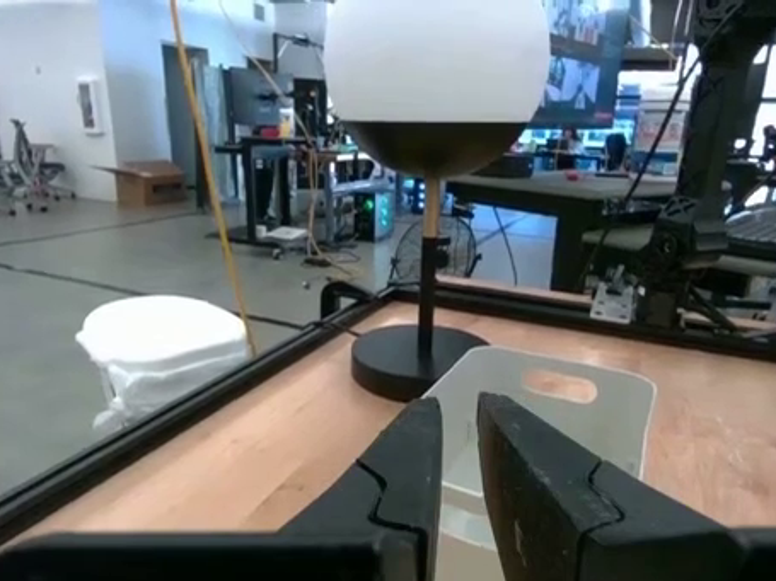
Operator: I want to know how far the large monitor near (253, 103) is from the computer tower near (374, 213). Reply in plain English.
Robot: Straight line: 142.7 cm.
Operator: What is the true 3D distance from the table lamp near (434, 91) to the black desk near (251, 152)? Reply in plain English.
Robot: Somewhere around 453.8 cm.
